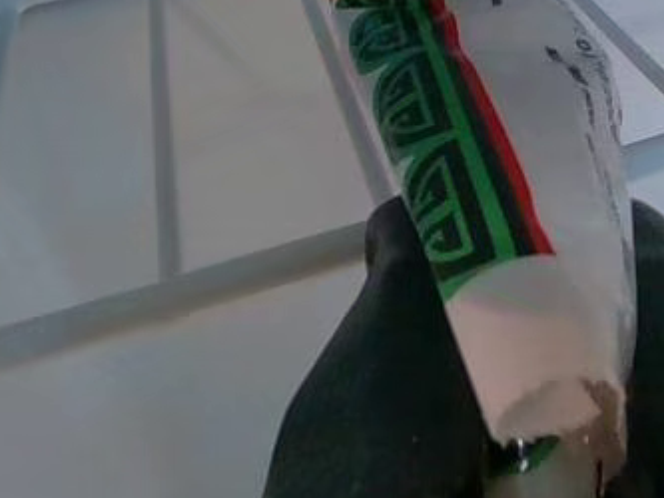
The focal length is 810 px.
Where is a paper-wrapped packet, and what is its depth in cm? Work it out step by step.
Position in the image: (481, 76)
Edge pixels: (382, 138), (608, 66)
Span in the image = sqrt((608 - 382)^2 + (138 - 66)^2) = 237 px
Actual span ≈ 2.1 cm
Distance from the camera = focal length * actual span / span in the image = 810 * 2.1 / 237 = 7.2 cm
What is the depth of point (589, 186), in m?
0.065
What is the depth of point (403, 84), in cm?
7.2
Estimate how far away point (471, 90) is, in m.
0.068
